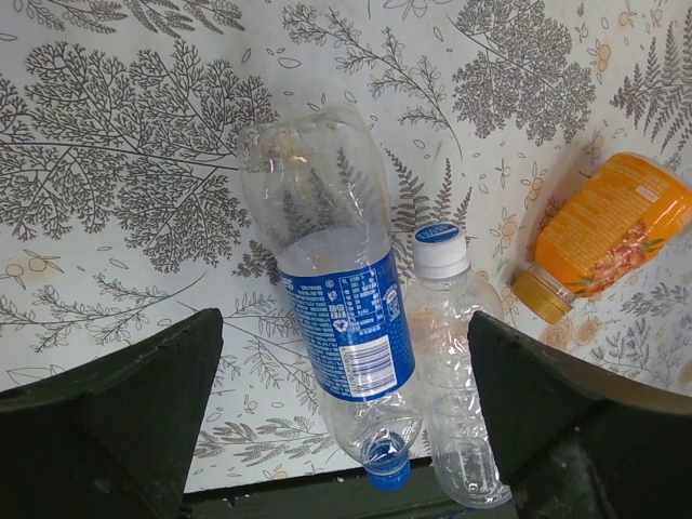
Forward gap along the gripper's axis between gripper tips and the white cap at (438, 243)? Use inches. 2.8 in forward.
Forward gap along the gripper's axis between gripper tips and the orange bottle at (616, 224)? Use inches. 4.3 in forward.
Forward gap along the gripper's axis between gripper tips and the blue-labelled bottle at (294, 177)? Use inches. 3.5 in forward.
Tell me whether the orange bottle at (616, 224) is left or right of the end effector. Right for the orange bottle at (616, 224).
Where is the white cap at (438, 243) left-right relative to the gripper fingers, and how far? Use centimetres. 5.0 cm to the right, more or less.
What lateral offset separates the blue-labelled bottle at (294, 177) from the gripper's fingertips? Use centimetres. Roughly 2.5 cm to the left.
